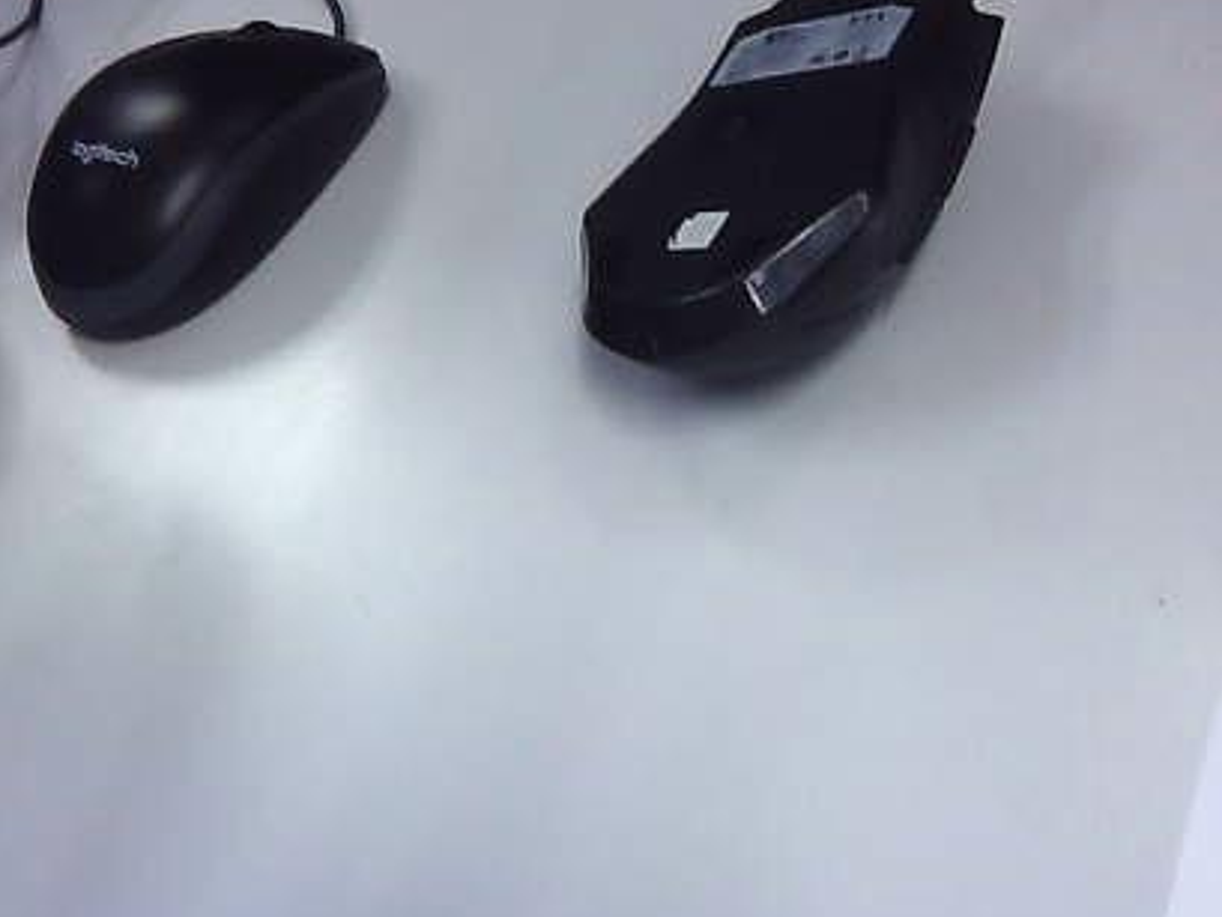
width (the dome-up corded mouse near <198, 168>) - 5.9 cm
real length of the dome-up corded mouse near <198, 168> - 9.9 cm
the dome-up corded mouse near <198, 168> camera range - 31.4 cm
